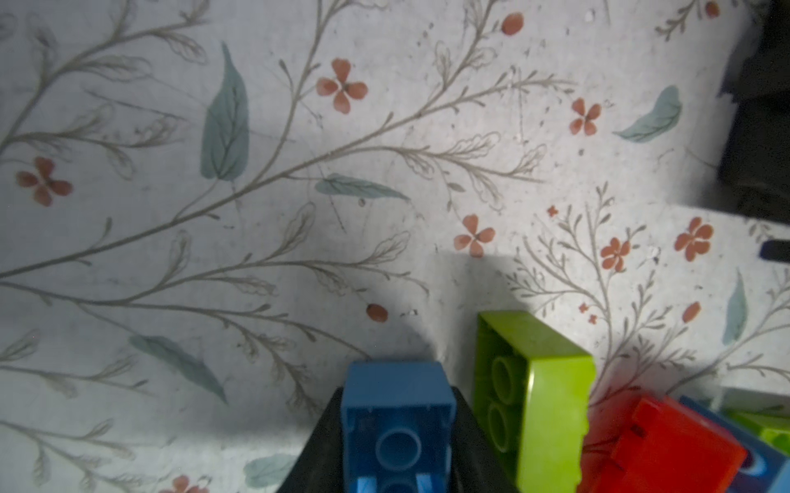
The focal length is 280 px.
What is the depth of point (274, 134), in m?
0.084
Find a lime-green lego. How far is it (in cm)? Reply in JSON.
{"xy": [533, 370], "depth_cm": 7.1}
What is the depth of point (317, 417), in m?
0.099
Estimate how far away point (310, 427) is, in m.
0.100
